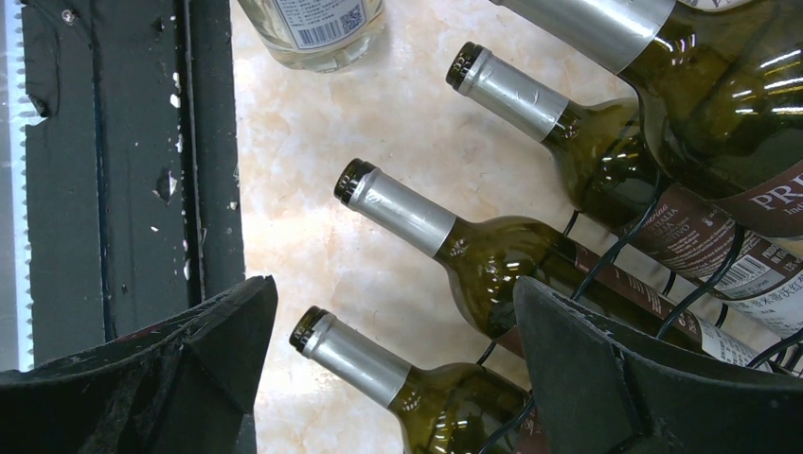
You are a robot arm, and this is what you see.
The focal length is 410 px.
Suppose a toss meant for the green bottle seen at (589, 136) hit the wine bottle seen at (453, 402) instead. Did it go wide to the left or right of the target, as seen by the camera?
left
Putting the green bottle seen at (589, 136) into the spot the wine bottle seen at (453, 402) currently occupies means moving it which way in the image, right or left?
left
